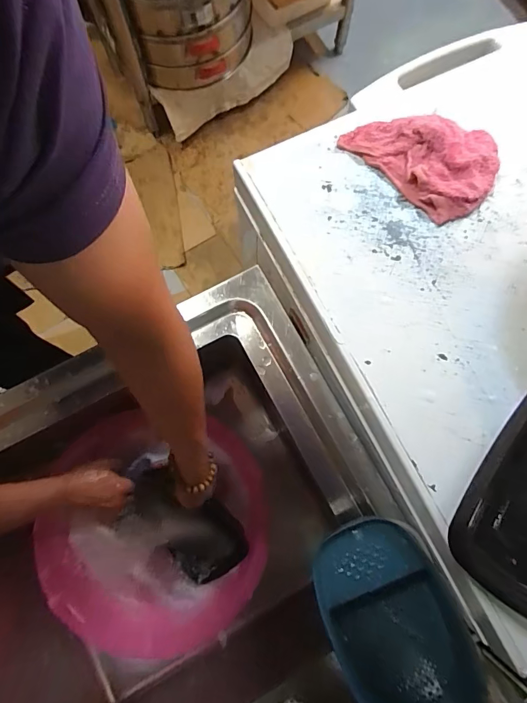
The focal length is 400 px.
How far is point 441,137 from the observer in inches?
19.81

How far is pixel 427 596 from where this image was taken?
18.72 inches

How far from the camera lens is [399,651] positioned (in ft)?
1.50

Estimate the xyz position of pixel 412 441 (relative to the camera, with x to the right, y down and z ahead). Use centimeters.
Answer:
(16.4, 9.9, 44.1)

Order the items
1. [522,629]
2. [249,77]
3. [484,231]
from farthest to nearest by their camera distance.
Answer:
[249,77], [484,231], [522,629]

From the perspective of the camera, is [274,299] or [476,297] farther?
[274,299]

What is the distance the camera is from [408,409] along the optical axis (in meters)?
0.45

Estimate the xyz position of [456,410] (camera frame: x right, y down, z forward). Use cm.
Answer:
(21.7, 6.7, 45.0)

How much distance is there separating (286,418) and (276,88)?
1.65 metres

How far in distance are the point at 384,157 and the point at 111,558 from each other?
2.454 ft

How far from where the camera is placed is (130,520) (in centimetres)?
67.2

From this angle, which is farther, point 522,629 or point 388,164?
point 388,164

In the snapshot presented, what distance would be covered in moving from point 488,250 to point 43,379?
60.5cm

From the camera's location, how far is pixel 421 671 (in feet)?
1.45

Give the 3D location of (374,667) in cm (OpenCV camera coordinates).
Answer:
(12.5, 35.8, 45.4)

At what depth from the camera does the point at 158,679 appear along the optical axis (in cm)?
67.7

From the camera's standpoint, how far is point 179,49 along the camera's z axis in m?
1.32

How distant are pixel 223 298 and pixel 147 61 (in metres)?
1.19

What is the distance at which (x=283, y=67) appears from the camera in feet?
5.09

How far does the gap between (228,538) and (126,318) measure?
463 millimetres

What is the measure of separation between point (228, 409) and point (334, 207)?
0.41m

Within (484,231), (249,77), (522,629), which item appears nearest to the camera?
(522,629)

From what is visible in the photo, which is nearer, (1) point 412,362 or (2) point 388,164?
(1) point 412,362
